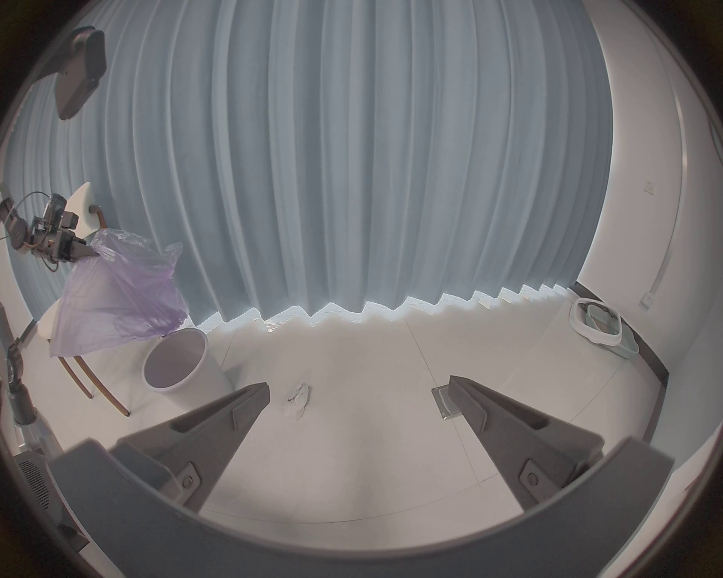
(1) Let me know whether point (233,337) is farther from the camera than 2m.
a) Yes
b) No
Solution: b
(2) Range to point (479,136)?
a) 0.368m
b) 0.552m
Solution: b
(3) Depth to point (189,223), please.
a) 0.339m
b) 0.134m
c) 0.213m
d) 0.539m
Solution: d
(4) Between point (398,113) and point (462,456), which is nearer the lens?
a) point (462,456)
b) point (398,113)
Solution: a
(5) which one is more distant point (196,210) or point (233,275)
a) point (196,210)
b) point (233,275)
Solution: b
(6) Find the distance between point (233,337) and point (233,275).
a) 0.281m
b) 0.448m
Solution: a
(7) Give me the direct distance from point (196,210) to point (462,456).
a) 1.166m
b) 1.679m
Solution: a
